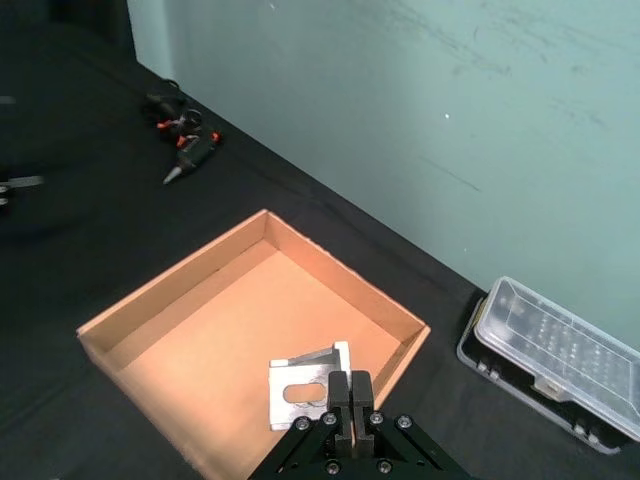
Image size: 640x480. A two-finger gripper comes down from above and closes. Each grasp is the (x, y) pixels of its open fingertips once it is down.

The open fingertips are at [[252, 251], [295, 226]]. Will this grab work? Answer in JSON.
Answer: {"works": false, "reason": "off_balance"}

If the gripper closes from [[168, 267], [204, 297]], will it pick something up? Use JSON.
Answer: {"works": true}

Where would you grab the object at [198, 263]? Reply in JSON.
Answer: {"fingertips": [[199, 246], [234, 277]]}

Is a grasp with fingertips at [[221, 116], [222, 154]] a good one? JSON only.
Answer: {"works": false, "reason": "slips"}

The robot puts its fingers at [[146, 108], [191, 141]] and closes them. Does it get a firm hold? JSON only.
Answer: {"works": false, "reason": "finger_hits_object"}

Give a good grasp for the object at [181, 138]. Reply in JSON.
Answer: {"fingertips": [[163, 141], [208, 121]]}

